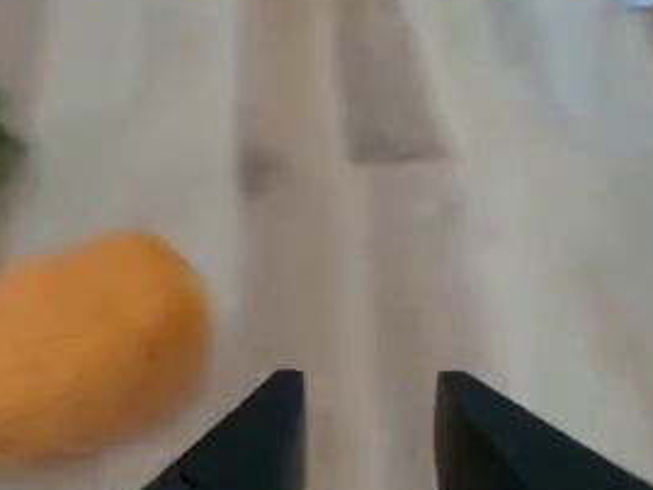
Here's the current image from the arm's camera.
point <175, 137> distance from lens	0.316 metres
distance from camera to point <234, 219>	0.291 metres
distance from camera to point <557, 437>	0.084 metres
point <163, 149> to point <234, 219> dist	0.047 metres
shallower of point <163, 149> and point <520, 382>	Point <520, 382>
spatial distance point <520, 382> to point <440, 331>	0.030 metres
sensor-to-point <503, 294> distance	0.269 metres
